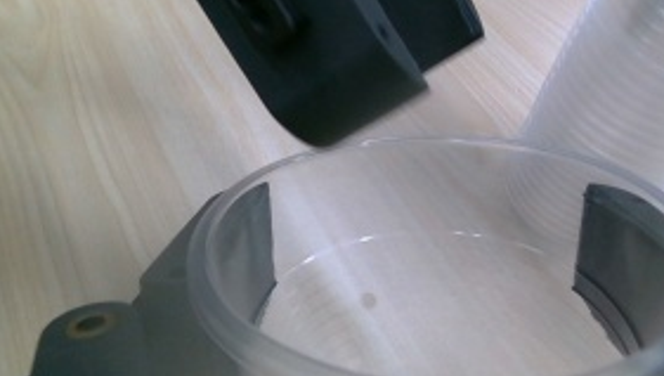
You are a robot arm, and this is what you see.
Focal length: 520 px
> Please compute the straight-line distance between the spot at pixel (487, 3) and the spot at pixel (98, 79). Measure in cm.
24.1 cm
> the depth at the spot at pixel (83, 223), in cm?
20.8 cm.
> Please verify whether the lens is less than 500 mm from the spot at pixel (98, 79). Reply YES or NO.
YES
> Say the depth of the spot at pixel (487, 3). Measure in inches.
Approximately 13.2 in.
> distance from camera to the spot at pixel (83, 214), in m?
About 0.211 m from the camera.
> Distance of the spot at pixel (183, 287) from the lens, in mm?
About 78 mm from the camera.
